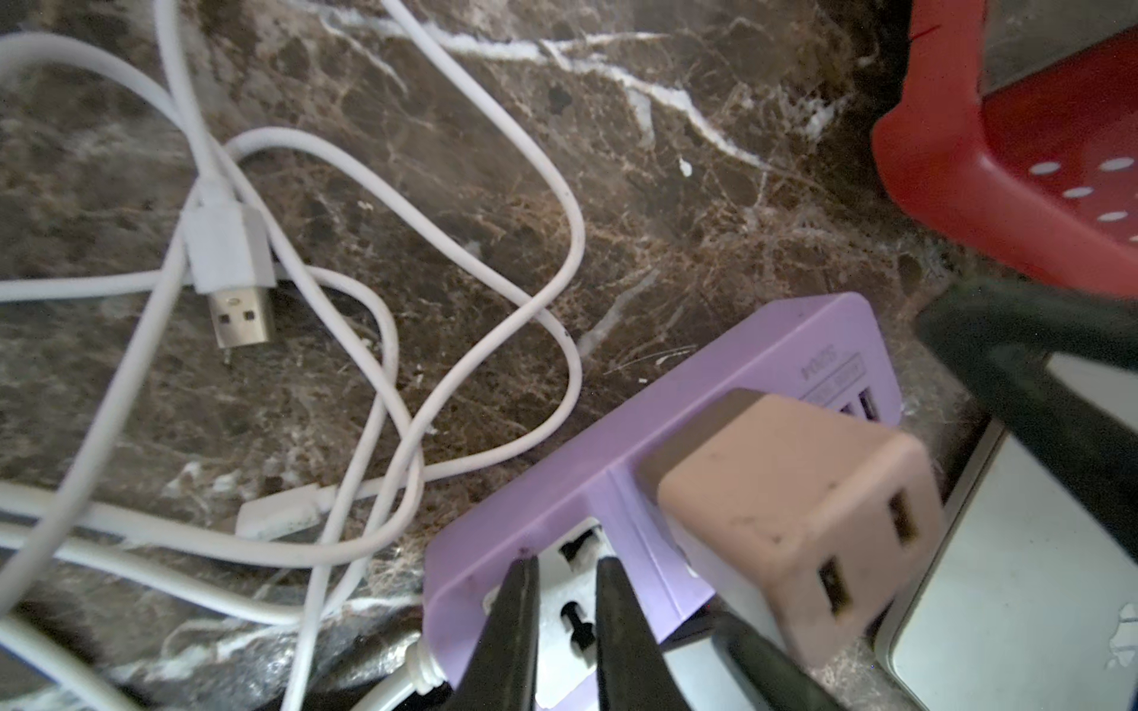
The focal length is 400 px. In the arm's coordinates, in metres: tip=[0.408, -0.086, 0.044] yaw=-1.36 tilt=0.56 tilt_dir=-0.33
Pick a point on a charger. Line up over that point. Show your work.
Charger: at (795, 512)
Spot straight below the gripper: (558, 570)
Gap right in the picture ≈ 0.029 m
Gap up in the picture ≈ 0.026 m
Picture right, in the arm's axes = (cos(yaw), sin(yaw)) = (cos(-1.36), sin(-1.36)) = (0.209, -0.978)
Picture up, in the arm's axes = (-sin(yaw), cos(yaw)) = (0.978, 0.209)
Move = gap right * picture right + gap up * picture up = 0.029 * (0.209, -0.978) + 0.026 * (0.978, 0.209) = (0.031, -0.023) m
Target = tip + move = (0.408, -0.086) + (0.031, -0.023) = (0.439, -0.109) m
Length of the move = sqrt(0.031^2 + (-0.023)^2) = 0.039 m
Lined up before the move (within 0.02 m)? 0.039 >= 0.02, so no
